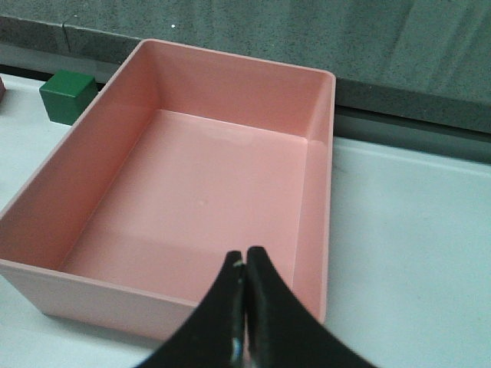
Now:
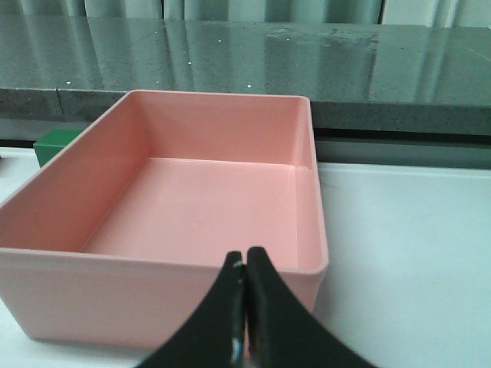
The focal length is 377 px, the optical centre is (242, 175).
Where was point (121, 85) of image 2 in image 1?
[133, 26]
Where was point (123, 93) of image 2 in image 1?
[136, 40]
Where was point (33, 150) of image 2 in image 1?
[37, 85]
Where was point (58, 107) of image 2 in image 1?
[65, 44]
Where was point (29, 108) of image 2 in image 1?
[33, 40]
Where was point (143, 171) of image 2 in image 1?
[152, 127]
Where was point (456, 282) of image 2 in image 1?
[440, 297]
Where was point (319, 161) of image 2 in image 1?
[334, 137]
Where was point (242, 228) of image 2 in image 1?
[247, 212]
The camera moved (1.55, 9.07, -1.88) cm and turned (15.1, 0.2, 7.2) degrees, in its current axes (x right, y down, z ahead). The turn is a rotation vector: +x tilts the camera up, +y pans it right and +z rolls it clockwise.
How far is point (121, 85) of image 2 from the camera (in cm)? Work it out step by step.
Same point in image 1: (133, 26)
Lens distortion: small
Corrected for the turn = (133, 26) rotated by (-15.1, -0.2, -7.2) degrees = (127, 146)
Parallax in y = 146 - 85 = 61 px
Pixels from centre = 146 - 175 = -29 px
Depth = (focal length · move down - pixels from centre · move ahead) / parallax = (377 · 9.07 - (-29) · (-1.88)) / 61 = (3419.39 - 54.52) / 61 = 3364.87 / 61 = 55.2 cm
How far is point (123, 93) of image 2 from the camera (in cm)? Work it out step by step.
Same point in image 1: (136, 40)
Lens distortion: small
Corrected for the turn = (136, 40) rotated by (-15.1, -0.2, -7.2) degrees = (131, 158)
Parallax in y = 158 - 93 = 65 px
Pixels from centre = 158 - 175 = -17 px
Depth = (focal length · move down - pixels from centre · move ahead) / parallax = (377 · 9.07 - (-17) · (-1.88)) / 65 = (3419.39 - 31.96) / 65 = 3387.43 / 65 = 52.1 cm
